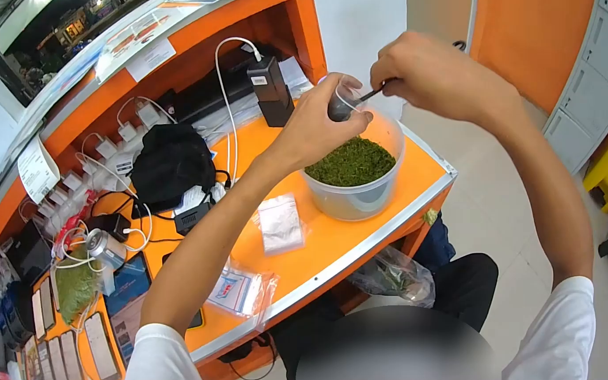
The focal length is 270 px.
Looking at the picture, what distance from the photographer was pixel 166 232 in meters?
0.55

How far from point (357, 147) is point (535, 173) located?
0.34 m

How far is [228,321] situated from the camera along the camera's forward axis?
0.41m

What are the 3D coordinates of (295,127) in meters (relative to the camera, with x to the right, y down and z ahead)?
(-0.009, -0.073, 0.311)

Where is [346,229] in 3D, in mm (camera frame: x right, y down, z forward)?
(73, 68, 466)

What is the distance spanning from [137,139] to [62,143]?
0.27m

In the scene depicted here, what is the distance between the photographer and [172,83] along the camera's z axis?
2.269 ft

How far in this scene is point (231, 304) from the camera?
1.356ft

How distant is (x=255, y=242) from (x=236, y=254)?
1.70 inches

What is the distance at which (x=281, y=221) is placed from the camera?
1.589ft

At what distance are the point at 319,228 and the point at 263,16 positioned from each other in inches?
26.18

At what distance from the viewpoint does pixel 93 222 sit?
509 mm

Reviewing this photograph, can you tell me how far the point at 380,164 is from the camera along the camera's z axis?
18.18 inches

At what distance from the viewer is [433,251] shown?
2.902 ft

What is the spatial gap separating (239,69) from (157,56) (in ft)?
0.84

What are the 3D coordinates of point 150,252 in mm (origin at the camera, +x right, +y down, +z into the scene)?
(-335, 135, 512)

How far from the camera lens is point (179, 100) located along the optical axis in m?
1.15

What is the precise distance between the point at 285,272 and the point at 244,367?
32.44 inches
